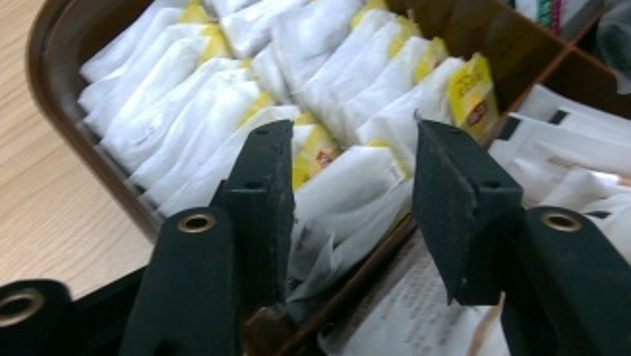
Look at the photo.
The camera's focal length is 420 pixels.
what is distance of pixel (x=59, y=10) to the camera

Approximately 13.1 centimetres.

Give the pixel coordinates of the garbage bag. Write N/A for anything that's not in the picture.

N/A

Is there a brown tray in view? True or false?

True.

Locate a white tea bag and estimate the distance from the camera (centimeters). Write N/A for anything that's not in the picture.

(x=349, y=188), 12.9 centimetres

